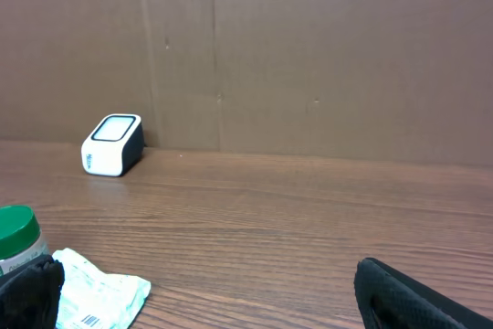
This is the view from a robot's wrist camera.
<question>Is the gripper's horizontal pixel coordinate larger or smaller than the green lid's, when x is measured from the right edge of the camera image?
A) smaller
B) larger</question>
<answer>A)</answer>
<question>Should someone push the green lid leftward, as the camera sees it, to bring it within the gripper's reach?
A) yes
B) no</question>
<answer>B)</answer>
